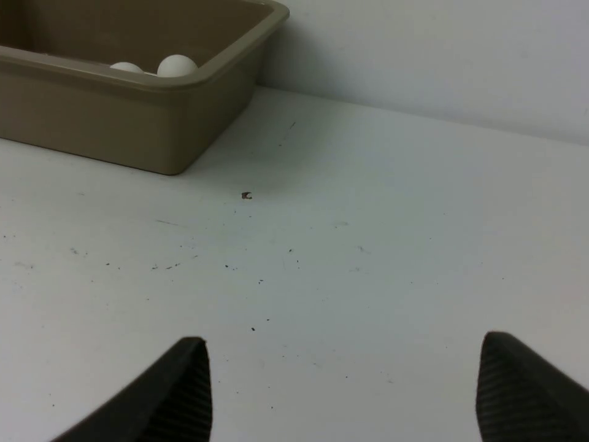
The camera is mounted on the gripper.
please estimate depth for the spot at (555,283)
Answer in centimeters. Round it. 37 cm, roughly.
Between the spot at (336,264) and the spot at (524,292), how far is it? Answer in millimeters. Roughly 127 mm in a straight line.
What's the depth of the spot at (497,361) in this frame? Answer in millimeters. The camera is 103 mm from the spot at (497,361).
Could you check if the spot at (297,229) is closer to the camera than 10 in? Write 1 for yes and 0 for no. 0
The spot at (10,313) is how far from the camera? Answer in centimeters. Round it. Roughly 33 cm.
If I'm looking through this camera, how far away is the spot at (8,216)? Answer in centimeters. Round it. That's 41 cm.
